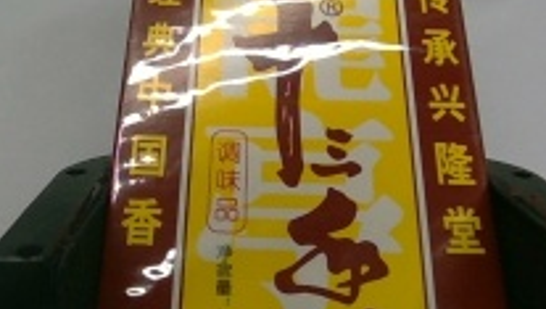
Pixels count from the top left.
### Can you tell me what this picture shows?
It shows a close-up of a shiny yellow and dark red package with Chinese writing, with black gripper parts on either side against a pale grey background.

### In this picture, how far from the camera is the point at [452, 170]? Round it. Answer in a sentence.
Along the camera's viewing axis, the point at [452, 170] is 8 centimeters out.

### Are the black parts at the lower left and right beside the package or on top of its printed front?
Beside

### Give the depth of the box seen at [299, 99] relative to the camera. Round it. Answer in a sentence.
The box seen at [299, 99] appears at a camera distance of 9 centimeters.

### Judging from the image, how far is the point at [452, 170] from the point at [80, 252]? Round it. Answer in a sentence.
The direct distance between the point at [452, 170] and the point at [80, 252] works out to 5 centimeters.

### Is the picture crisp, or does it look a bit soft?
It looks a bit soft and grainy, with bright glare on the shiny surfaces.

